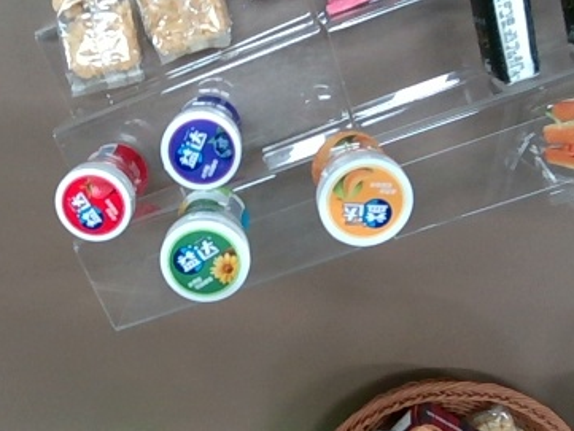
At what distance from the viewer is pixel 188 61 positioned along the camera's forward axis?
54.2 cm

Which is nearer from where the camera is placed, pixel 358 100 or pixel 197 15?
pixel 197 15

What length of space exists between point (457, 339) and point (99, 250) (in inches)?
15.20

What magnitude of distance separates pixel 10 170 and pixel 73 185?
0.210 m

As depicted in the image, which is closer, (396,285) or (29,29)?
(29,29)

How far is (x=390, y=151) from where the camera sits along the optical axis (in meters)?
0.588

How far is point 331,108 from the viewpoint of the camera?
57.5 centimetres

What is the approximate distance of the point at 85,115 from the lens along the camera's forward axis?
55.8cm

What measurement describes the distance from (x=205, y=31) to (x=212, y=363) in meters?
0.352

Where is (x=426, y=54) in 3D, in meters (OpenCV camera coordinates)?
(0.124, -0.144, 0.564)

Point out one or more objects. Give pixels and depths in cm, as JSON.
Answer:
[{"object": "gum", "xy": [204, 252], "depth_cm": 36.9}]

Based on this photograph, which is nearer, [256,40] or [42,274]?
[256,40]

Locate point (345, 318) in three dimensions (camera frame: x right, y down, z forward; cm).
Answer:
(6.0, 10.9, 65.0)

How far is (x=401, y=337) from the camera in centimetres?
66.0

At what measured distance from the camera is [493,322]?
2.155 feet

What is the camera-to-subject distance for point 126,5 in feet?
1.636

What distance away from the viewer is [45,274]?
24.40 inches

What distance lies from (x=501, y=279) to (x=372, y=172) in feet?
1.114
